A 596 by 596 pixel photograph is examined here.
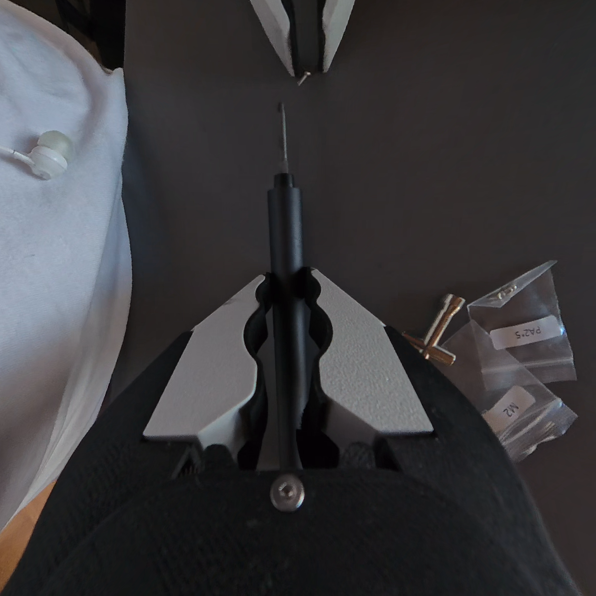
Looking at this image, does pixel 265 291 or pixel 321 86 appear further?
pixel 321 86

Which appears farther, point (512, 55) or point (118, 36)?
point (118, 36)

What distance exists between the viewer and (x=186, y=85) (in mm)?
160

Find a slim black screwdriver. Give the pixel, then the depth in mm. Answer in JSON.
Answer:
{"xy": [285, 254], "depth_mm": 131}

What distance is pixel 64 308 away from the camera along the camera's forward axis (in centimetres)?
13.1

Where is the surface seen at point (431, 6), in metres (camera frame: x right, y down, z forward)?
(0.065, -0.143, 0.139)

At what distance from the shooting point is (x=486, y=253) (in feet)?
0.463

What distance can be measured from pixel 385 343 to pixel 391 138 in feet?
0.371

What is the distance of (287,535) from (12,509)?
0.506 ft

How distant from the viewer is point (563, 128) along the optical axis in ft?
0.438

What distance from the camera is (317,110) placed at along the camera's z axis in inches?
5.90

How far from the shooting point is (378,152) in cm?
14.6

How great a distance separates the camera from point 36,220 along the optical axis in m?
0.122

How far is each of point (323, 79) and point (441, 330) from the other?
0.473 ft

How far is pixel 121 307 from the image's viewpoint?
171 mm

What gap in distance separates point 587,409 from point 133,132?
28.6 centimetres

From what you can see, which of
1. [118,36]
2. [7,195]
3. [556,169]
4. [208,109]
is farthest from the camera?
[118,36]

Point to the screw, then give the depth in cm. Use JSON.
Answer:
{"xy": [303, 79], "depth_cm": 15.0}

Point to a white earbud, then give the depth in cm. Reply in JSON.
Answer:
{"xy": [50, 157], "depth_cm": 12.0}

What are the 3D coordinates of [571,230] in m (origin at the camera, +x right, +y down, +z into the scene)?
(0.129, -0.032, 0.135)
